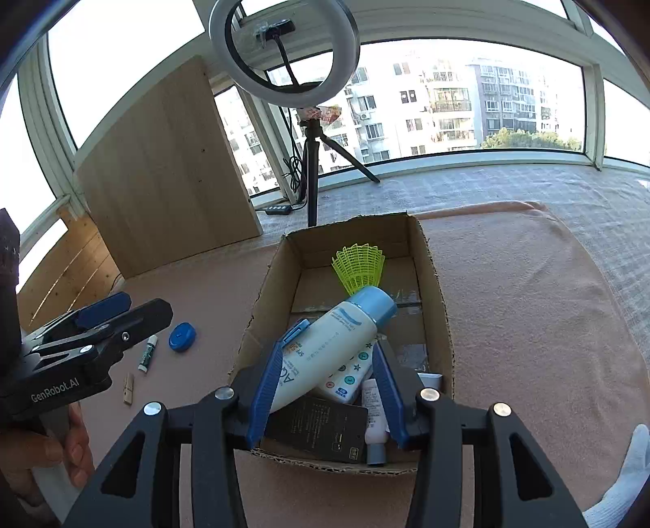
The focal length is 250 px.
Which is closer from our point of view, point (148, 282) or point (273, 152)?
point (273, 152)

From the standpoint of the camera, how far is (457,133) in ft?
1.47

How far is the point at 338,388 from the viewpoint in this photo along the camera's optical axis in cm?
18.4

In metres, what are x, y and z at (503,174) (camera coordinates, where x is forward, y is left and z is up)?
(0.404, -0.383, 0.231)

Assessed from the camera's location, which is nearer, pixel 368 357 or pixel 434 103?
pixel 368 357

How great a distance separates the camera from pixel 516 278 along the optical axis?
23.5cm

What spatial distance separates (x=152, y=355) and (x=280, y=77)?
0.53 meters

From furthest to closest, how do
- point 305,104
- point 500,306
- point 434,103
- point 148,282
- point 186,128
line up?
1. point 148,282
2. point 434,103
3. point 186,128
4. point 305,104
5. point 500,306

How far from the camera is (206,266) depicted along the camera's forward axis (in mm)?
472

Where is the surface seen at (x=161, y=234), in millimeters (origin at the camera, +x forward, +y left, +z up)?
(510, 403, 114)

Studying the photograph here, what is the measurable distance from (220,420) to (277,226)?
1.503 feet

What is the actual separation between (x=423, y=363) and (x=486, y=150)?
1.817 ft

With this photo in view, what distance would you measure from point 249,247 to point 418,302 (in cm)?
33.9

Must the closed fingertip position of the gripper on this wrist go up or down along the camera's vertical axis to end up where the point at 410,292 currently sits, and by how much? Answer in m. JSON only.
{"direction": "up", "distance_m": 0.024}

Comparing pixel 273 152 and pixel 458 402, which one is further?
pixel 273 152

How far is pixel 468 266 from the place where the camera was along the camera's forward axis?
272 mm

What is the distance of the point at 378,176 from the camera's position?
50.6 centimetres

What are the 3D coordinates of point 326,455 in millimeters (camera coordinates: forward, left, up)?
(167, 0, -141)

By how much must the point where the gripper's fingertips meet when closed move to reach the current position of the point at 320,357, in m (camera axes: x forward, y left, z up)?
(0.056, 0.006, -0.021)

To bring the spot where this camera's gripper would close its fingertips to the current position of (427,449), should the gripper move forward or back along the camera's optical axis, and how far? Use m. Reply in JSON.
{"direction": "back", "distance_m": 0.077}

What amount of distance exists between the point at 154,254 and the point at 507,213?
781 millimetres

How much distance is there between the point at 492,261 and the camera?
0.27 meters

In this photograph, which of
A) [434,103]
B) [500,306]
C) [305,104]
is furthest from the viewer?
[434,103]

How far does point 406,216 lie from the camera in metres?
0.28

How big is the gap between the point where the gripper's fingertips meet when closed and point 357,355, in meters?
0.08

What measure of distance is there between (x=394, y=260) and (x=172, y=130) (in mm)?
486

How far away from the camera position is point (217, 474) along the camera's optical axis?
4.2 centimetres
